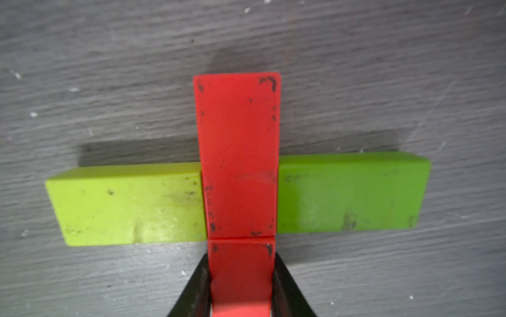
How far off is the lime green block at <350, 190> from the hand's fingertips? No need to be exact.
roughly 0.06 m
What planar nudge makes the fingers point straight at the red block at <248, 169>? No need to be exact.
Slide 0.00 m right and 0.06 m up.
Camera distance of the red block at <248, 169>? No need to be exact.
Roughly 0.07 m from the viewpoint.
